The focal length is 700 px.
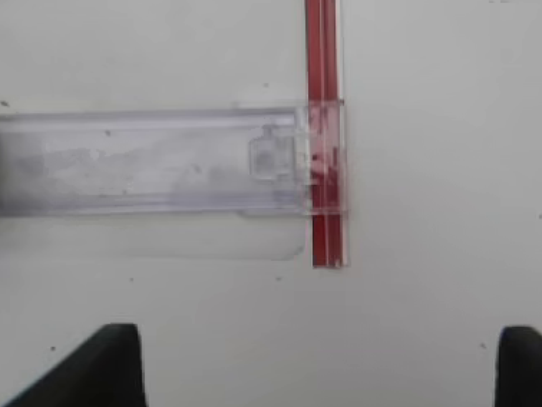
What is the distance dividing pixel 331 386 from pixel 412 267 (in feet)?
0.168

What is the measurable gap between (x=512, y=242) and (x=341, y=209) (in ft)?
0.198

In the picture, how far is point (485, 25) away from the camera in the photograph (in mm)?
228

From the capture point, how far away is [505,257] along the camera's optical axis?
238mm

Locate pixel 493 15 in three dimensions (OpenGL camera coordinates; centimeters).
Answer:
(7.4, 6.3, -22.7)

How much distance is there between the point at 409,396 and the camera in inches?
9.76

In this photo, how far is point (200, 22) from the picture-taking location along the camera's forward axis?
23.3 cm

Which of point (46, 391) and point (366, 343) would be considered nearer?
point (46, 391)

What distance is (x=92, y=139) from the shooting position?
0.786 feet

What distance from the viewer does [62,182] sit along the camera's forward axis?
0.242m

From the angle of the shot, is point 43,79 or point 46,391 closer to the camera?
point 46,391

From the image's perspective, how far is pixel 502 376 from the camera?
113 mm

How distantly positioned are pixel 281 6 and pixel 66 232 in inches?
4.16

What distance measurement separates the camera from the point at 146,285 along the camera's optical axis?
24.7cm

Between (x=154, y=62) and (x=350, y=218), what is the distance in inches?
3.32

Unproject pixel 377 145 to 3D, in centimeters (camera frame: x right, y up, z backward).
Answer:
(3.6, 2.0, -23.5)

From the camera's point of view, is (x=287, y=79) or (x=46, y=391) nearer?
(x=46, y=391)

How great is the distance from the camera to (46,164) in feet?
0.792

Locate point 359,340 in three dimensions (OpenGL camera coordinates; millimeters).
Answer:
(31, -48, -246)

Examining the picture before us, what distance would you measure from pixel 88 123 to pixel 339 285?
0.101m

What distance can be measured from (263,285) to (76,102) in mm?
88
